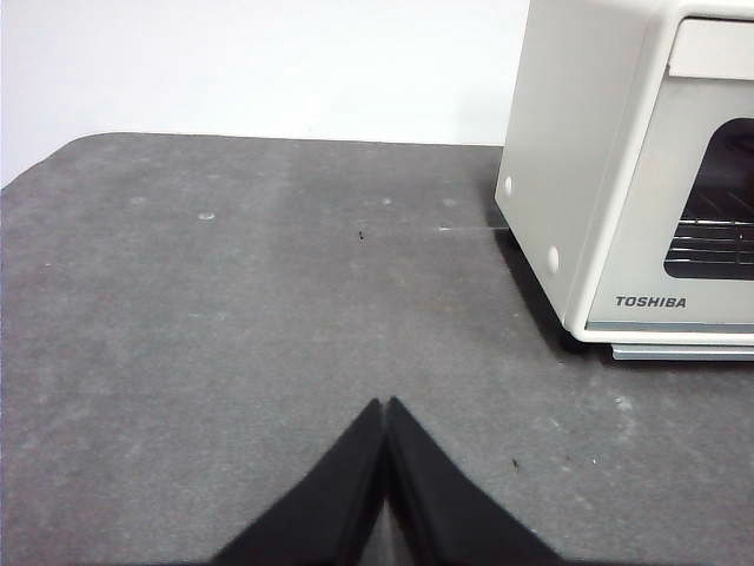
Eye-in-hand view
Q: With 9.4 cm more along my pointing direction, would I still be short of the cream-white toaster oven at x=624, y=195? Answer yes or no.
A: Yes
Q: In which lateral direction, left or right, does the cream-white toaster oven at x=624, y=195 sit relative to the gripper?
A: Right
